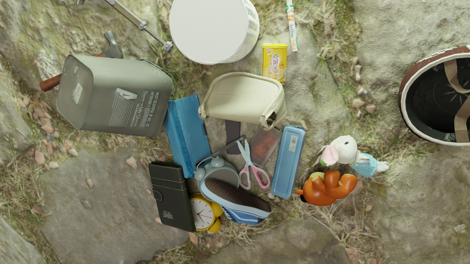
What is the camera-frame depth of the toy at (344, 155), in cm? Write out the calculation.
Edges: (316, 154), (388, 168)
True size across the line of sight ~ 19.6 cm
Size in pixels = sqrt((388 - 316)**2 + (168 - 154)**2) = 73 px
Focal length ~ 340 px
Depth = focal length * true size / size in pixels = 340 * 19.6 / 73 = 91.3 cm
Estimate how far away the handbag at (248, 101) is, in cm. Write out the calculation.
Edges: (203, 98), (286, 112)
True size across the line of sight ~ 21.3 cm
Size in pixels = sqrt((286 - 203)**2 + (112 - 98)**2) = 84 px
Depth = focal length * true size / size in pixels = 340 * 21.3 / 84 = 86.2 cm
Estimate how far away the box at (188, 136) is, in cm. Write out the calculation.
Edges: (174, 100), (193, 177)
True size across the line of sight ~ 23.6 cm
Size in pixels = sqrt((193 - 174)**2 + (177 - 100)**2) = 79 px
Depth = focal length * true size / size in pixels = 340 * 23.6 / 79 = 101.6 cm
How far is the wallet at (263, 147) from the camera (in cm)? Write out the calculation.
Edges: (275, 128), (253, 163)
True size across the line of sight ~ 12.2 cm
Size in pixels = sqrt((275 - 253)**2 + (163 - 128)**2) = 41 px
Depth = focal length * true size / size in pixels = 340 * 12.2 / 41 = 101.2 cm
